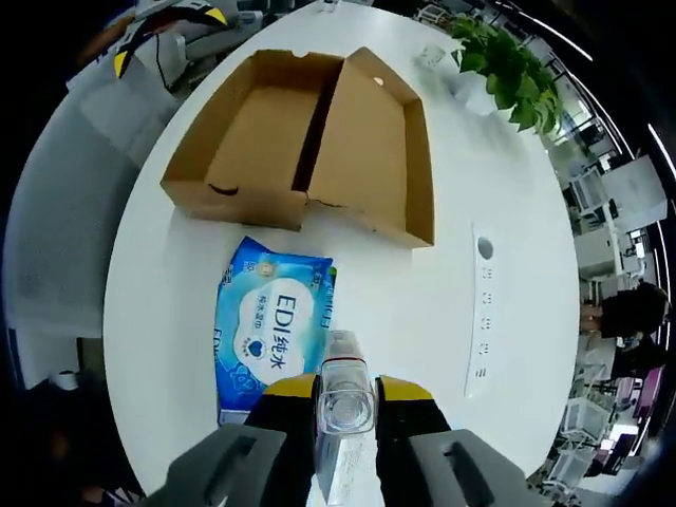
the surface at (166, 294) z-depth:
20.9 cm
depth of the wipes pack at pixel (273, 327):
20.6 cm
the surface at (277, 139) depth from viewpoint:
27.4 cm
